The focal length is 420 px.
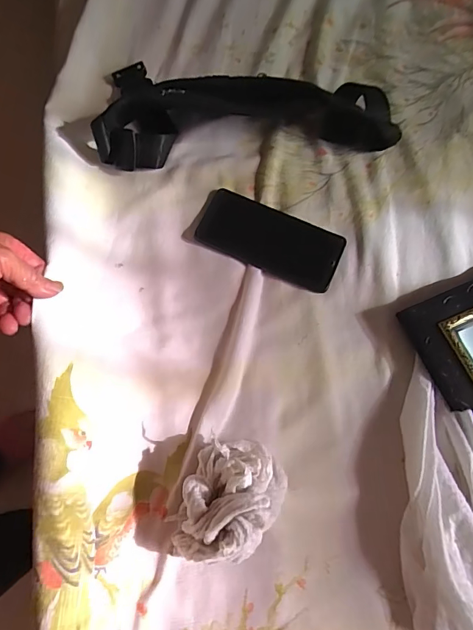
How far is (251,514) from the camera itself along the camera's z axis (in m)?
0.332

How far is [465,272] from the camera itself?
48.1 centimetres

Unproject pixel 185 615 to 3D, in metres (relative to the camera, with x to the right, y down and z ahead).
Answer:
(-0.044, 0.258, 0.362)

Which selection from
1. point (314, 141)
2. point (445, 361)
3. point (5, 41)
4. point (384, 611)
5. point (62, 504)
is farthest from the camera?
point (5, 41)

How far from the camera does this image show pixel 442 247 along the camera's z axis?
49.0 centimetres

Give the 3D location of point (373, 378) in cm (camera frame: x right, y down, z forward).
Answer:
(14.4, 6.7, 44.1)

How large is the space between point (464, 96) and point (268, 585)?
0.632 meters

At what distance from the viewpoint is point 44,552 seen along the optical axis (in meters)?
0.322

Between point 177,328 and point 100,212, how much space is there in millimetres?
157

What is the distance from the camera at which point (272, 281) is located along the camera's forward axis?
0.474 m

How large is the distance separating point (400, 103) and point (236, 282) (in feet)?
1.109

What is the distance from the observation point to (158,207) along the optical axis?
49.2 centimetres

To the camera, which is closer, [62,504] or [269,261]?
[62,504]

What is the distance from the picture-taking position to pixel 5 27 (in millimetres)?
1018

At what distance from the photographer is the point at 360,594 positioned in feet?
1.235

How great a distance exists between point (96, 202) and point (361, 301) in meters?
0.316

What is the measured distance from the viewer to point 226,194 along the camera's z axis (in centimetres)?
50.0

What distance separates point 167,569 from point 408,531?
21.7cm

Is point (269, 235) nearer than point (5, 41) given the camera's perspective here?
Yes

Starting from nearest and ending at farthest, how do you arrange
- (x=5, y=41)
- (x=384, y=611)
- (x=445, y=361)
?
1. (x=384, y=611)
2. (x=445, y=361)
3. (x=5, y=41)

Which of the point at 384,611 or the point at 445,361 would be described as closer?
the point at 384,611

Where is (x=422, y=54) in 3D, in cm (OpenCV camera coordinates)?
(25.8, -36.3, 58.6)

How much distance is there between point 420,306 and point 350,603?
29.0 centimetres
